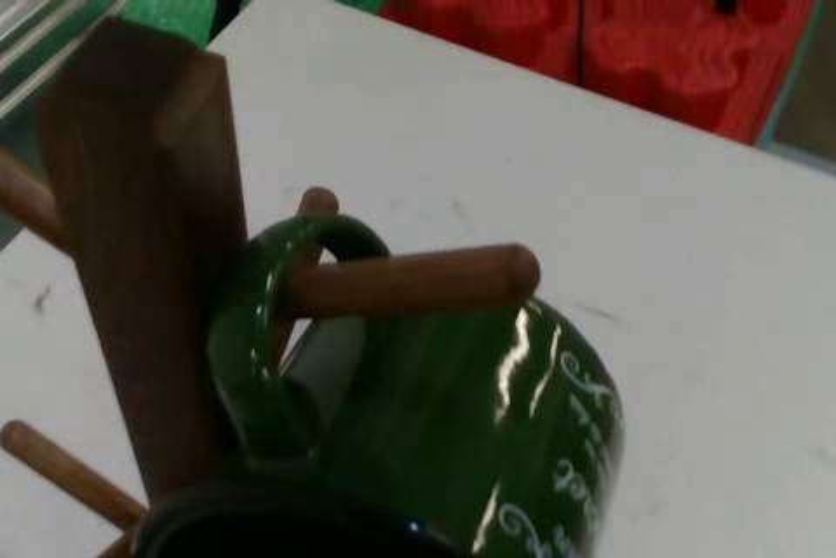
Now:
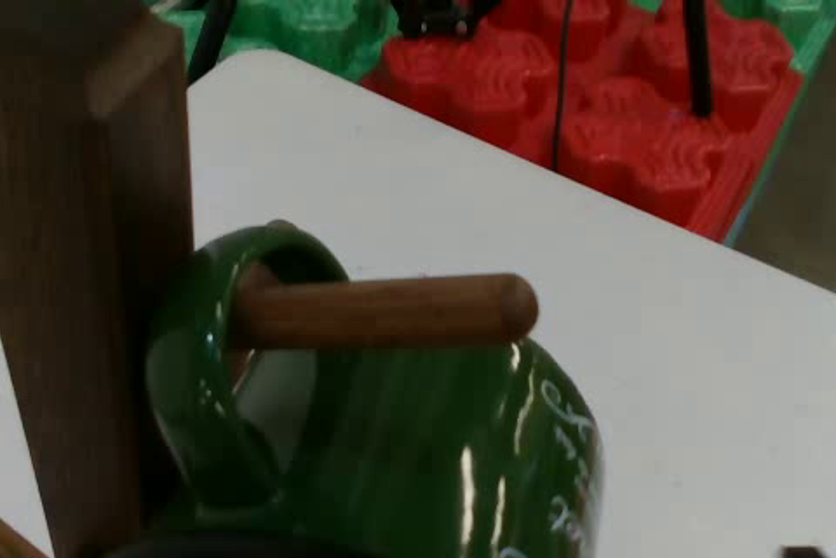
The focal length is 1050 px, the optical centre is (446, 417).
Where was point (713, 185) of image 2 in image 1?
[741, 84]
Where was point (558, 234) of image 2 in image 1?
[586, 151]
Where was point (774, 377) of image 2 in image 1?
[807, 278]
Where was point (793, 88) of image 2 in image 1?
out of view
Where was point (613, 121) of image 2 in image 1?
[637, 27]
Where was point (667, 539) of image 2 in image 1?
[708, 444]
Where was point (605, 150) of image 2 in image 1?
[630, 58]
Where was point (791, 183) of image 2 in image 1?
[828, 67]
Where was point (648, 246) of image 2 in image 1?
[677, 156]
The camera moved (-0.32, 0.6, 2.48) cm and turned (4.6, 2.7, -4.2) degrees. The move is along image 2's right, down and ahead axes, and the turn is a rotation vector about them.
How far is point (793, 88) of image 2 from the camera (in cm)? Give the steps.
In image 1: out of view, so can't triangulate
Depth by eye ≈ 95.4 cm
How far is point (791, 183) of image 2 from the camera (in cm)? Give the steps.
In image 1: (828, 67)
Lens distortion: small
Without the rotation = (828, 67) rotated by (-4.6, -2.7, 4.2) degrees = (786, 189)
Shift in y = 189 − 183 = 6 px, too small to triangulate
Depth by eye ≈ 169.5 cm
